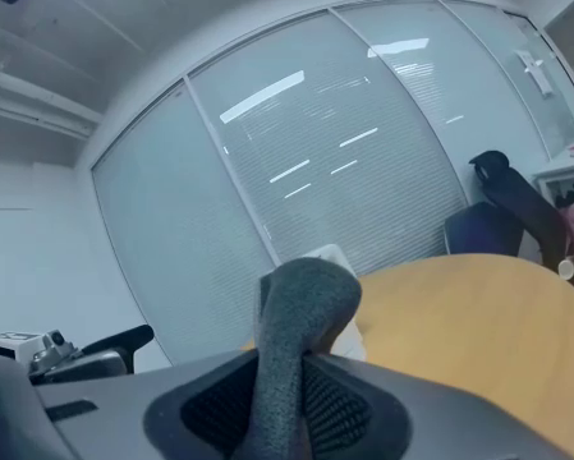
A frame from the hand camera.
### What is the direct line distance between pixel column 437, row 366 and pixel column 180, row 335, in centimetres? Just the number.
136.4

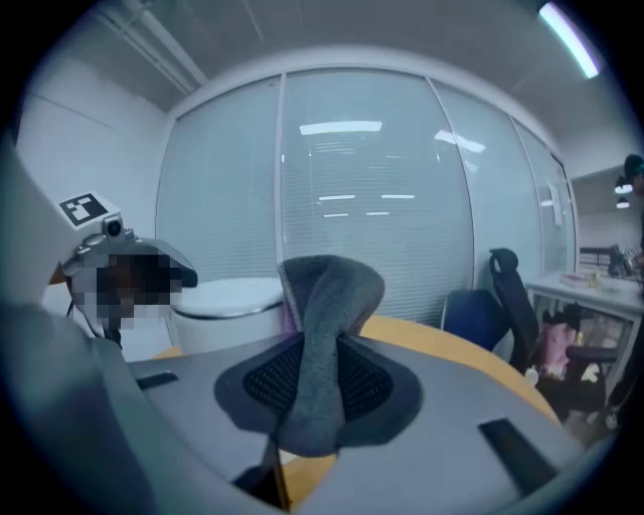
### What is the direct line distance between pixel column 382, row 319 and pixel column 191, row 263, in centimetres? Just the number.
113.9

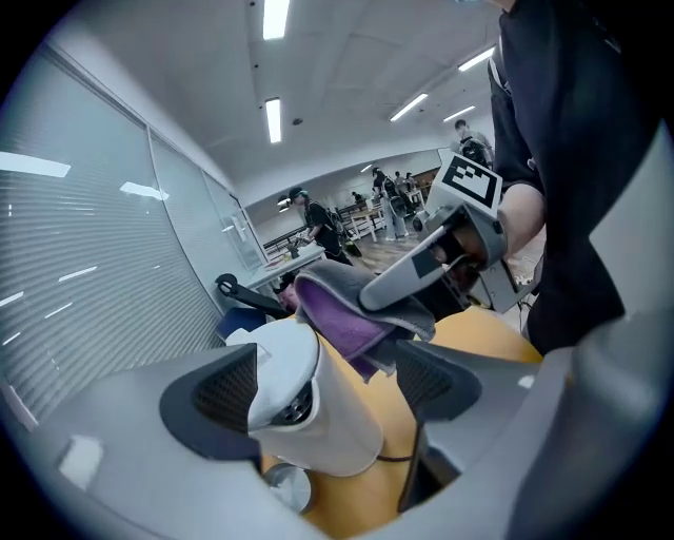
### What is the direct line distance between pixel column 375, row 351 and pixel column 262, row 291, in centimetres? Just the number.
199.0

